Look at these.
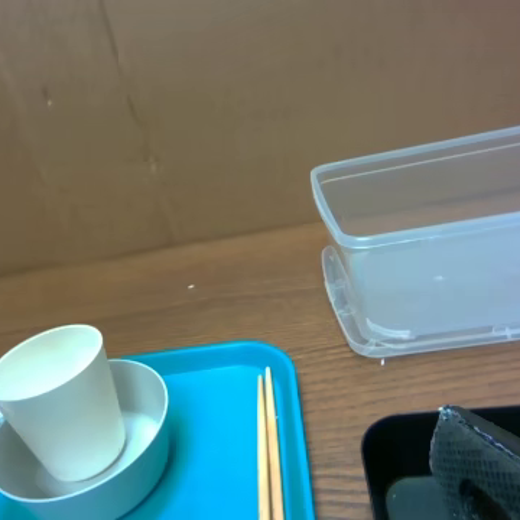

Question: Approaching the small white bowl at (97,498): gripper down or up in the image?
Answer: down

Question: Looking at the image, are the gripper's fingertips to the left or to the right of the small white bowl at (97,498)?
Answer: right

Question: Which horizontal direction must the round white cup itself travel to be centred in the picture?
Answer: right

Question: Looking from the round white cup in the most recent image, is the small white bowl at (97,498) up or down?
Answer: down

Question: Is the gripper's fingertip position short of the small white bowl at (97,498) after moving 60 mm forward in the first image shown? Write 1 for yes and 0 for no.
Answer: 1

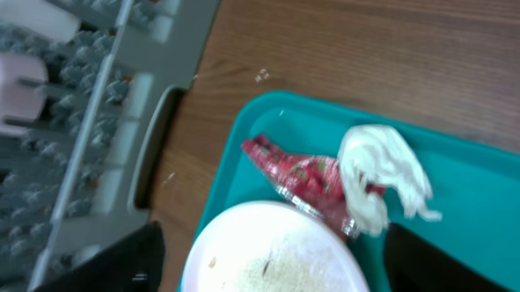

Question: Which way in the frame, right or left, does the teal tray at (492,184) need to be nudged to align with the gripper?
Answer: left

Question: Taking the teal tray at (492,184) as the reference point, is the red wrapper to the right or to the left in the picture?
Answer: left

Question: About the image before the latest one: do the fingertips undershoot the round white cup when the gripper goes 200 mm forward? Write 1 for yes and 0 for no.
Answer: 0

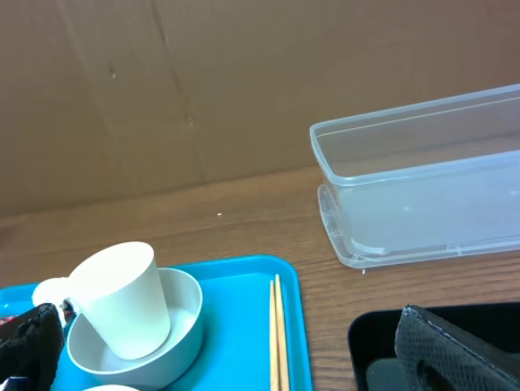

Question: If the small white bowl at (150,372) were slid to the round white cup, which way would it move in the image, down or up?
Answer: up

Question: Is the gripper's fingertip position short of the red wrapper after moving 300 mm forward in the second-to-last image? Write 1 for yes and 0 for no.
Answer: 0

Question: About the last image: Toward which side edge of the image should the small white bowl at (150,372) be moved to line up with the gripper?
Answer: right

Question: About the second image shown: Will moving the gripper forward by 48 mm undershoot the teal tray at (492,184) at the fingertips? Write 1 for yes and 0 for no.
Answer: 1

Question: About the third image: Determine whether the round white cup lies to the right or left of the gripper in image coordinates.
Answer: left

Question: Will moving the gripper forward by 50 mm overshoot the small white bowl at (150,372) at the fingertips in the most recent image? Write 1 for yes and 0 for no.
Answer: 0

